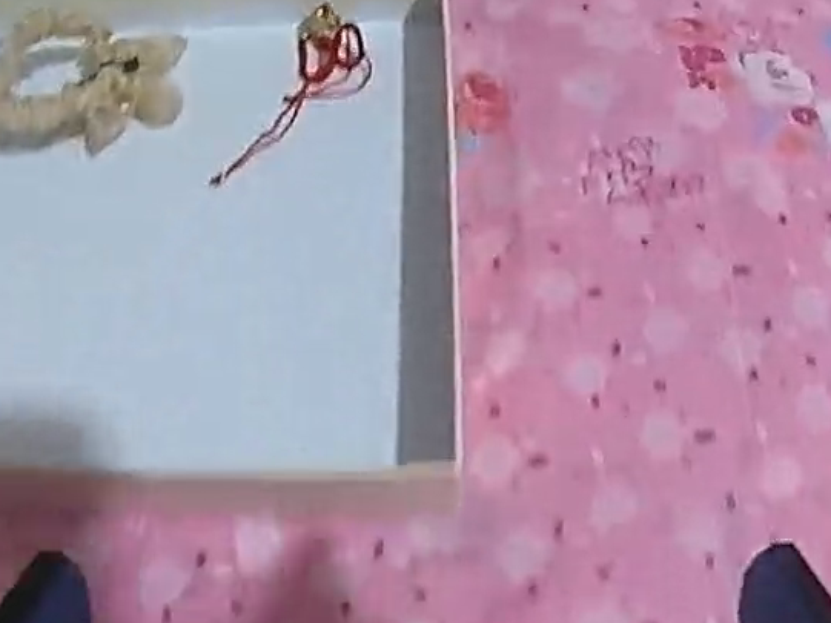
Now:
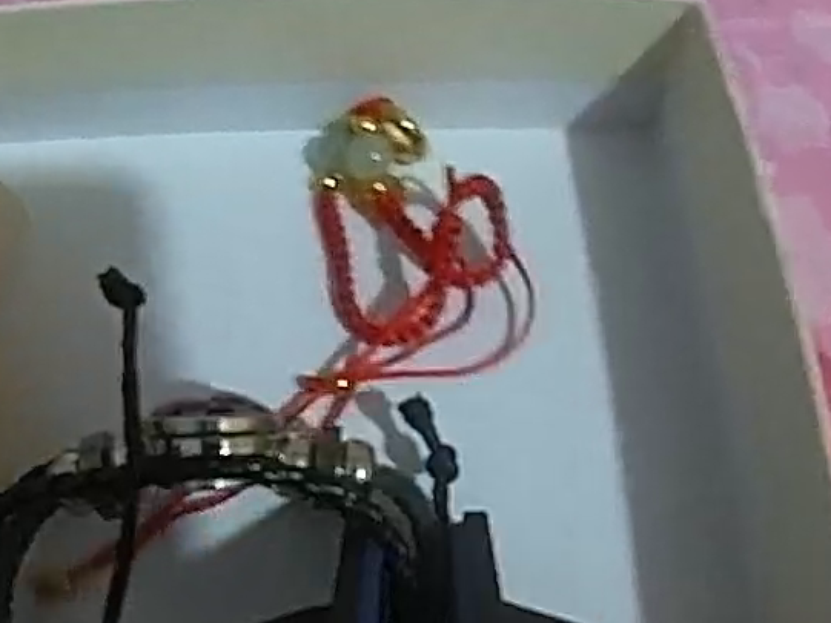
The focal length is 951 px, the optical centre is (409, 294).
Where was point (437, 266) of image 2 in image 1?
[336, 54]
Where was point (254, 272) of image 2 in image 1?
[270, 66]
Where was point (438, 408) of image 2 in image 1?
[334, 102]
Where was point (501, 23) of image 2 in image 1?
out of view
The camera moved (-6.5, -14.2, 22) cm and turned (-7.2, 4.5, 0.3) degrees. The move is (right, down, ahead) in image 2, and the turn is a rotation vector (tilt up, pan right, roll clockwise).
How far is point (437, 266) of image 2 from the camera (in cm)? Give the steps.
In image 1: (336, 54)
Lens distortion: small
With the camera's turn undone = (336, 54) rotated by (7.2, -4.5, -0.3) degrees = (254, -80)
Shift in y = -80 − 266 = -346 px
Pixels from centre = -80 − 294 = -374 px
Depth = (focal length × move down − pixels from centre × move ahead) ÷ shift = (951 × (-14.2) − (-374) × 22) ÷ (-346) = (-13504.2 − (-8228)) ÷ (-346) = -5276.2 ÷ (-346) = 15.2 cm
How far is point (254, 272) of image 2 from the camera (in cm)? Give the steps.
In image 1: (270, 66)
Lens distortion: small
With the camera's turn undone = (270, 66) rotated by (7.2, -4.5, -0.3) degrees = (184, -69)
Shift in y = -69 − 272 = -341 px
Pixels from centre = -69 − 294 = -363 px
Depth = (focal length × move down − pixels from centre × move ahead) ÷ shift = (951 × (-14.2) − (-363) × 22) ÷ (-341) = (-13504.2 − (-7986)) ÷ (-341) = -5518.2 ÷ (-341) = 16.2 cm
